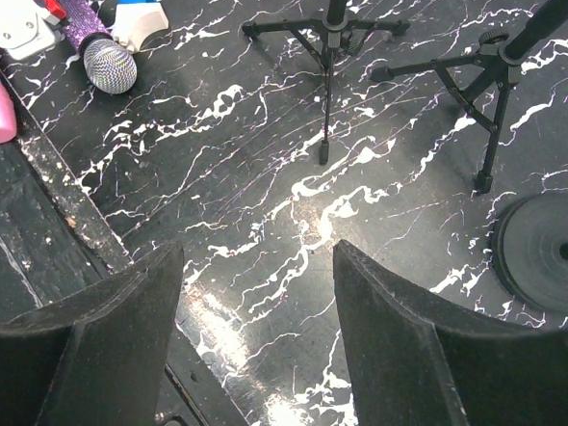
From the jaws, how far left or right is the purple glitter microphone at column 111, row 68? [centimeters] left: 14.9
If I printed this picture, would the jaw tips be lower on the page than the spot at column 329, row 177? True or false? true
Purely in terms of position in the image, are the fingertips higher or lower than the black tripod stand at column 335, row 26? lower
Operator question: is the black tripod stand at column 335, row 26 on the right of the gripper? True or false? true
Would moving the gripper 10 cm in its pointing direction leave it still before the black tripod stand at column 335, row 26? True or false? true
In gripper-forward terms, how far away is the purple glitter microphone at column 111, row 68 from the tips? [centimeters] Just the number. 26.2
